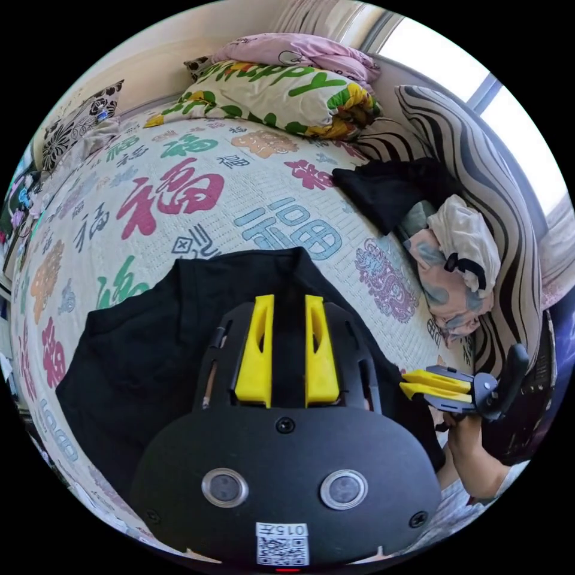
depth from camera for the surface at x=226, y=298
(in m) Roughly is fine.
approximately 0.19 m
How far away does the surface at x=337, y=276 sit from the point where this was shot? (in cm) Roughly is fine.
approximately 24 cm
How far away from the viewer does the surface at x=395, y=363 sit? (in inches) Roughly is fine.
approximately 9 in
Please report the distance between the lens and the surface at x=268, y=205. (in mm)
approximately 260 mm
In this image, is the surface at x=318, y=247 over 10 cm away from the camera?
yes
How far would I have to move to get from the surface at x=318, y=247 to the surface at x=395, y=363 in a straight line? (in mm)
approximately 220 mm
